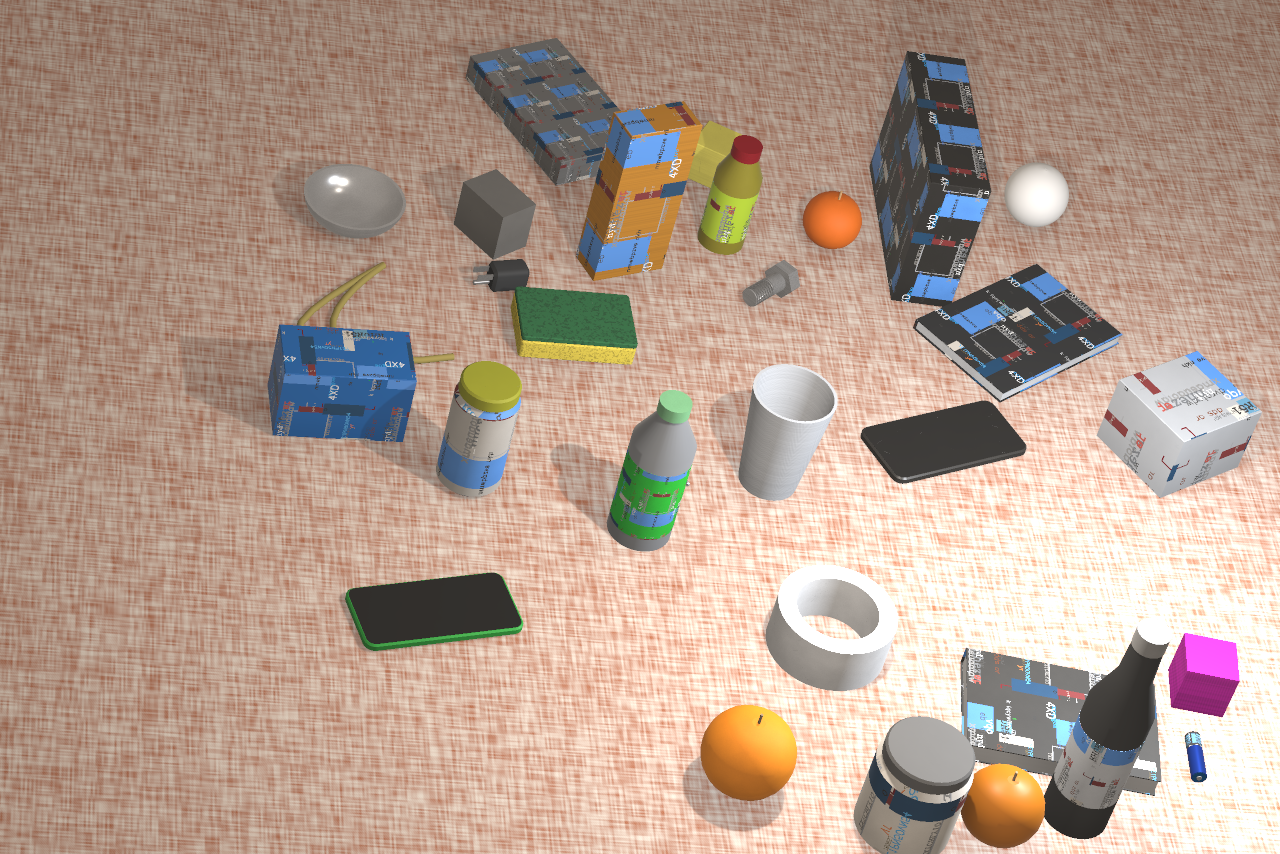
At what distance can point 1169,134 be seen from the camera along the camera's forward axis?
12.801ft

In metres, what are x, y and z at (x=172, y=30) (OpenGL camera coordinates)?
(-0.481, 0.408, -3.657)

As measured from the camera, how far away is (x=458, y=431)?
3189 mm

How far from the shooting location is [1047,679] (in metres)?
3.196

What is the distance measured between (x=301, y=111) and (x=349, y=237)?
20.9 centimetres

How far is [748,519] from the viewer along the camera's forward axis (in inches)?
129.81

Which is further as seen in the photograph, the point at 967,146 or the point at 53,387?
the point at 967,146

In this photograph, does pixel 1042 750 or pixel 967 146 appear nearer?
pixel 1042 750

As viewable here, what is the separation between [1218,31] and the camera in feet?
13.368

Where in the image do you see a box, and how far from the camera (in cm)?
(341,383), 321.1 cm

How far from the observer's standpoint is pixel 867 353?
351.2cm

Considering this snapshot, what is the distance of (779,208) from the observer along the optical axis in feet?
11.990

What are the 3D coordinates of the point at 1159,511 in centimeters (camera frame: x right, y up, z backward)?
(50.2, -8.2, -343.1)

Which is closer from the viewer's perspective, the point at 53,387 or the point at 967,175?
the point at 53,387

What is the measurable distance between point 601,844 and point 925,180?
2.821 ft

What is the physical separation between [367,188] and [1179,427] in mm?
829

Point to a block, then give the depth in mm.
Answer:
(1203, 675), 3203 mm

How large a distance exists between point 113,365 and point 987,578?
0.833 meters

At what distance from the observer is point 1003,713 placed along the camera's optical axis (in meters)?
3.152
